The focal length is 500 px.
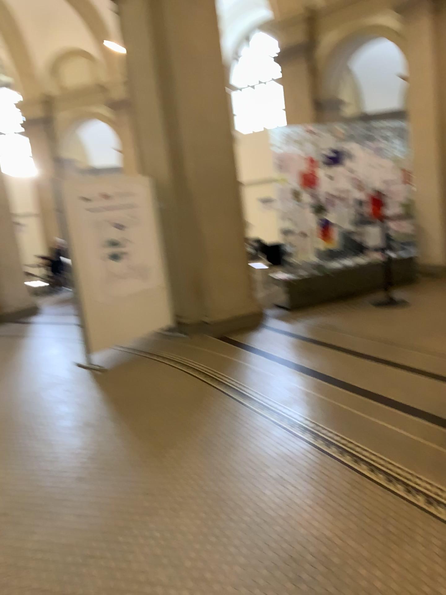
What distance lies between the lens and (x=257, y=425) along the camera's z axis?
3338 millimetres

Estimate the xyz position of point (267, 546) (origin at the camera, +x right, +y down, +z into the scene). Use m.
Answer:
(0.19, 1.08, 2.15)

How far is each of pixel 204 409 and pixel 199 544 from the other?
4.98 feet

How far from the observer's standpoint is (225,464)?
2.87m

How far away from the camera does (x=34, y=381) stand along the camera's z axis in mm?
4914

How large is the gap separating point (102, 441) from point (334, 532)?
178 centimetres

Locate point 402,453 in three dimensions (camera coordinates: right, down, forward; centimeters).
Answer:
(98, 87, 273)

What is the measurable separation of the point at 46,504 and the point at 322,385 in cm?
213

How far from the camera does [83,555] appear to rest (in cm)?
225

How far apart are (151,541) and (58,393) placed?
8.23ft

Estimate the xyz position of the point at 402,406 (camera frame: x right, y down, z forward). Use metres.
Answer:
(1.19, 0.74, 3.31)

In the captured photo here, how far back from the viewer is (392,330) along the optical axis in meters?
4.94

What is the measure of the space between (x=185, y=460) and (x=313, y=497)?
33.5 inches

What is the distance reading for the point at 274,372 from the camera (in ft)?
14.0

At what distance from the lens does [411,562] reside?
6.44ft

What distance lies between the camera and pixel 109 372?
16.2ft

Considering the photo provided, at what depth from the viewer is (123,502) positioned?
8.63 feet
